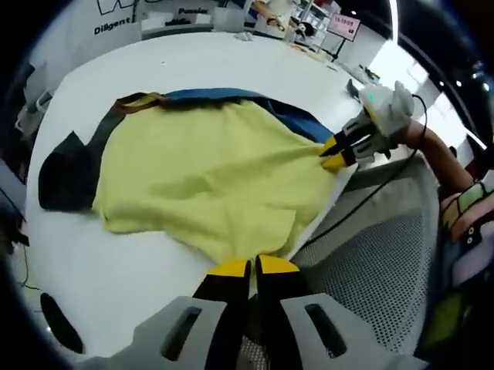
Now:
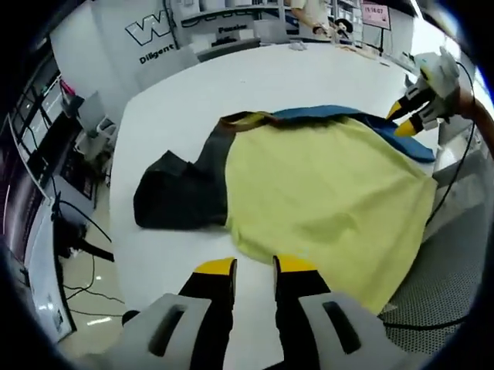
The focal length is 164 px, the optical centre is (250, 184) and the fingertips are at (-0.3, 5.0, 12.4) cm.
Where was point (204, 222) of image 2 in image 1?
[81, 204]
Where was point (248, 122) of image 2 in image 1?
[141, 103]
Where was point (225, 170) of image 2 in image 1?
[103, 154]
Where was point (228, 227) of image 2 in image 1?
[95, 209]
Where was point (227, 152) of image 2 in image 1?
[109, 135]
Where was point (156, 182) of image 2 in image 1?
[58, 164]
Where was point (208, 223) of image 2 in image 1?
[84, 205]
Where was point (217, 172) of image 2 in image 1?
[97, 154]
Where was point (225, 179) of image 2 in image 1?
[101, 164]
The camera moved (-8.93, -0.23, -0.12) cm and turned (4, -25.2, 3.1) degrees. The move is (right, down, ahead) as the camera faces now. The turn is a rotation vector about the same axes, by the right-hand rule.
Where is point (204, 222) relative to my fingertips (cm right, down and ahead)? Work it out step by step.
In image 1: (81, 204)
Lens distortion: too large to triangulate
Depth: about 20.2 cm
Right of the camera: about -6.0 cm
Down from the camera: about 4.9 cm
From the fingertips = (right, down, depth) - fingertips = (-6.0, 4.9, 20.2) - (-0.3, 5.0, 12.4) = (-5.7, -0.1, 7.8) cm
Between the fingers? no
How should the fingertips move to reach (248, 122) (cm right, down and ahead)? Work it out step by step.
In image 1: (141, 103)
Lens distortion: too large to triangulate
Depth: about 30.8 cm
Right of the camera: about -0.5 cm
Down from the camera: about -12.4 cm
From the fingertips = (right, down, depth) - fingertips = (-0.5, -12.4, 30.8) - (-0.3, 5.0, 12.4) = (-0.2, -17.4, 18.4) cm
Between the fingers? no
